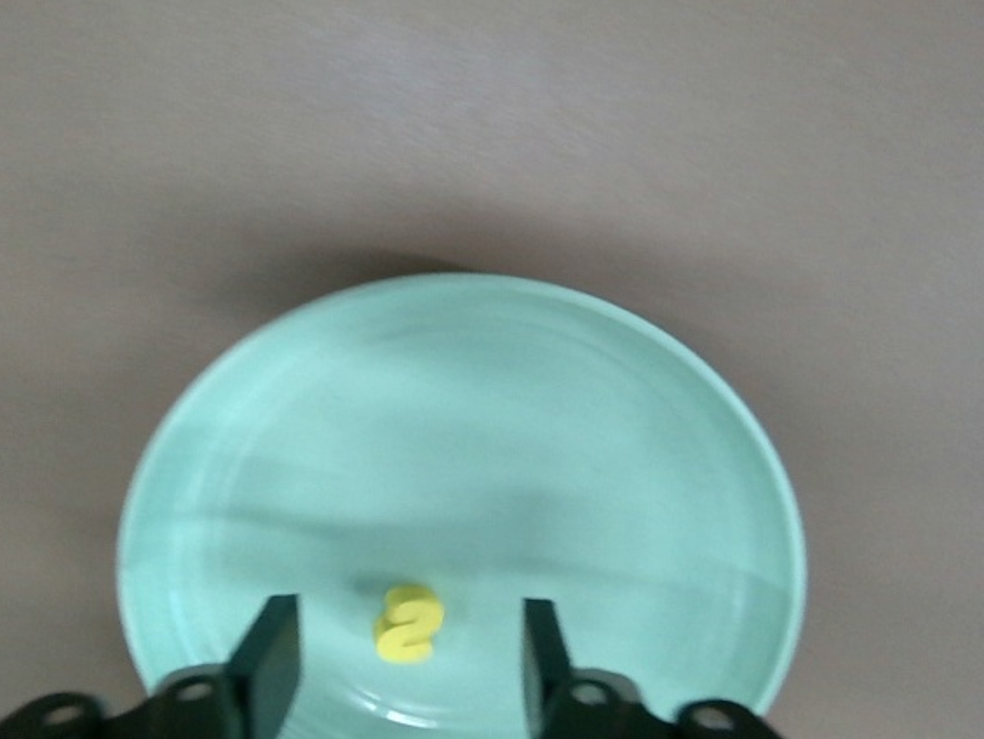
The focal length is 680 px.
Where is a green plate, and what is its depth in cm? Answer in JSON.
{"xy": [492, 440], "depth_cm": 20.2}
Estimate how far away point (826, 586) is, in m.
0.221
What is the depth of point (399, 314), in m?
0.182
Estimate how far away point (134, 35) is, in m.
0.174
